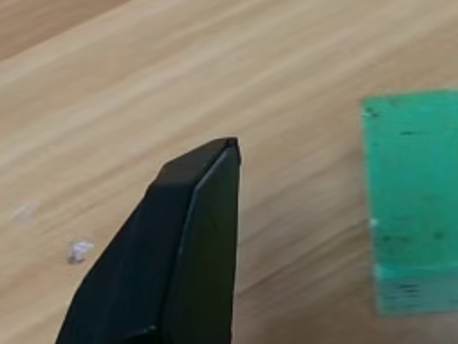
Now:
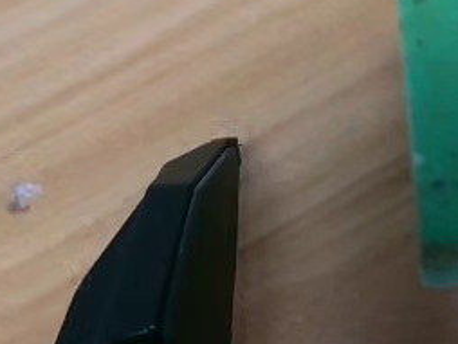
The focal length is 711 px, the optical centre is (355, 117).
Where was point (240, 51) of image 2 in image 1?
[244, 141]
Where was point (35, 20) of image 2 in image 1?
[85, 116]
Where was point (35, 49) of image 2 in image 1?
[85, 138]
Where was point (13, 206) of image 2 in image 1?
[71, 259]
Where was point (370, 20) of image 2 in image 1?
[341, 118]
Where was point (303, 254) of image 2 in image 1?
[292, 292]
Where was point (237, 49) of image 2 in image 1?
[241, 139]
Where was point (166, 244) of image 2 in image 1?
on the gripper
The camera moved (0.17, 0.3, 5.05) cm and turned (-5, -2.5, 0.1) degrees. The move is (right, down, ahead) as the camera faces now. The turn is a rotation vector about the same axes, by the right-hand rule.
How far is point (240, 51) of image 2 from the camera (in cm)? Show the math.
In image 1: (244, 141)
Lens distortion: small
Corrected for the turn = (244, 141) rotated by (5, 2.5, -0.1) degrees = (276, 79)
Disparity in x = 276 - 240 = 36 px
Pixels from centre = 276 - 355 = -79 px
Depth = (focal length · move right - pixels from centre · move ahead) / disparity = (711 · 0.17 - (-79) · 5.05) / 36 = (120.87 - (-398.95)) / 36 = 519.82 / 36 = 14.4 cm
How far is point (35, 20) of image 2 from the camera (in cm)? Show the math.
In image 1: (85, 116)
Lens distortion: small
Corrected for the turn = (85, 116) rotated by (5, 2.5, -0.1) degrees = (119, 55)
Disparity in x = 119 - 35 = 84 px
Pixels from centre = 119 - 355 = -236 px
Depth = (focal length · move right - pixels from centre · move ahead) / disparity = (711 · 0.17 - (-236) · 5.05) / 84 = (120.87 - (-1191.8)) / 84 = 1312.67 / 84 = 15.6 cm
